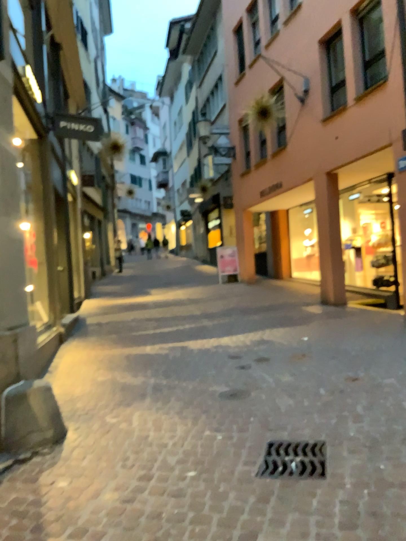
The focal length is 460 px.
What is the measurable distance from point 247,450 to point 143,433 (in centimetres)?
74

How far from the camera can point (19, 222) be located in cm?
350

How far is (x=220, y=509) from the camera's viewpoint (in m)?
2.19

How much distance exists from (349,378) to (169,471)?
2.14 meters

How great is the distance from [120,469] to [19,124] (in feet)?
9.45

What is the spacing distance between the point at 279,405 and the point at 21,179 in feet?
8.90

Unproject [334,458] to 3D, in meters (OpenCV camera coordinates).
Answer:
(0.77, 1.14, 2.68)

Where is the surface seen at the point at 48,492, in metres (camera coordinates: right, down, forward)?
(-0.83, 1.23, 2.47)

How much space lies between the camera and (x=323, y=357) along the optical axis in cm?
493

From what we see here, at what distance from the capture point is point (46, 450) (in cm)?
304

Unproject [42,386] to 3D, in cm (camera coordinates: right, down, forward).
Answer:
(-113, 86, 323)

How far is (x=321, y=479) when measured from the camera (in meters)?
2.45

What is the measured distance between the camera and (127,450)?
9.55 feet

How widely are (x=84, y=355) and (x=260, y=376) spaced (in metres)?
1.90

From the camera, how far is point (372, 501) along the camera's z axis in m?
2.20

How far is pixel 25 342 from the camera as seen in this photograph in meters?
3.41

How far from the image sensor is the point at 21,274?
3.45m
